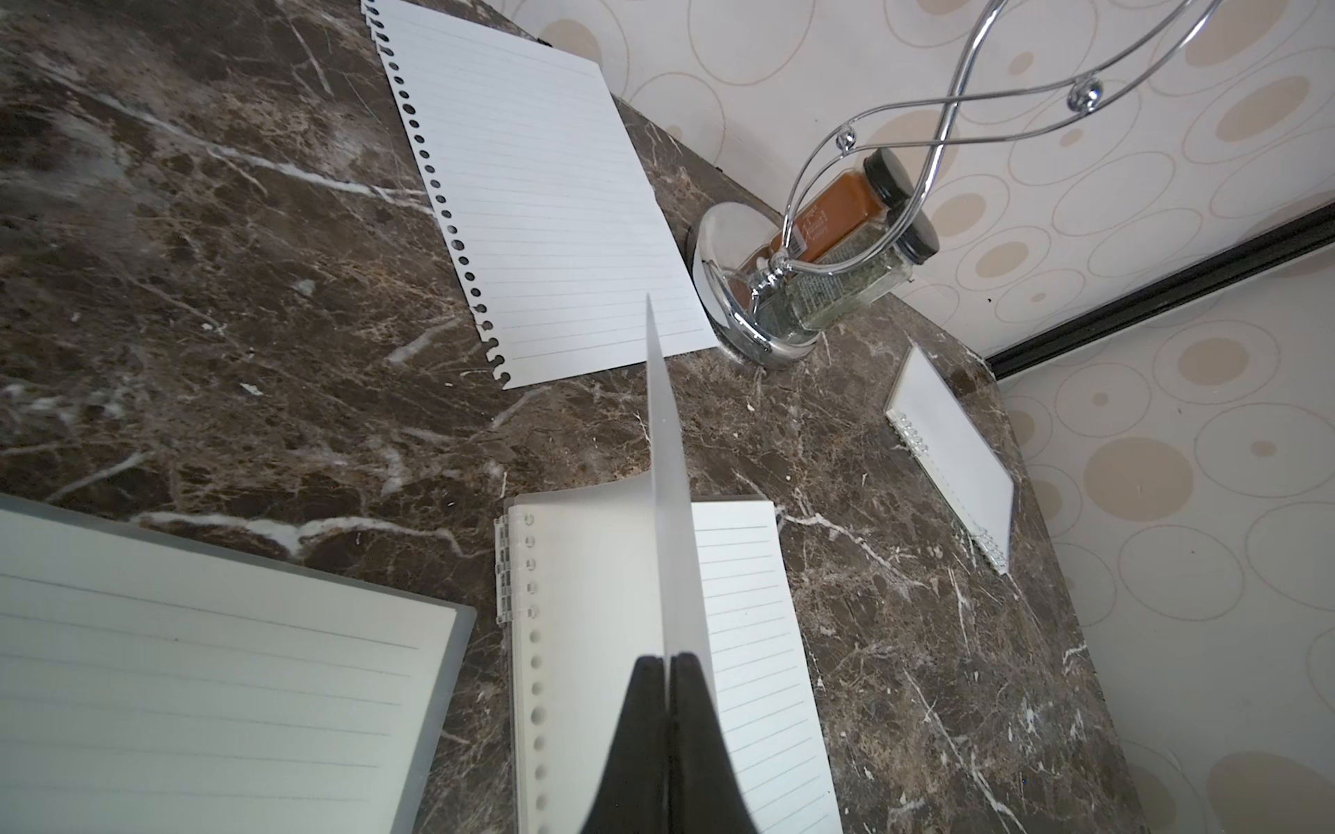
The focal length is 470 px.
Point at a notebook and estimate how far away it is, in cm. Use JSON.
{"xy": [939, 432], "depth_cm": 51.6}
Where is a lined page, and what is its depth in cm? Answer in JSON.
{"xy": [544, 206], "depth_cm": 30.5}
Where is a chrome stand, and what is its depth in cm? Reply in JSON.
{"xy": [734, 230], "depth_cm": 39.4}
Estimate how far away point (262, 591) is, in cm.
16.1
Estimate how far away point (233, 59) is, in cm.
22.4
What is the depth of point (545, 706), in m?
0.200
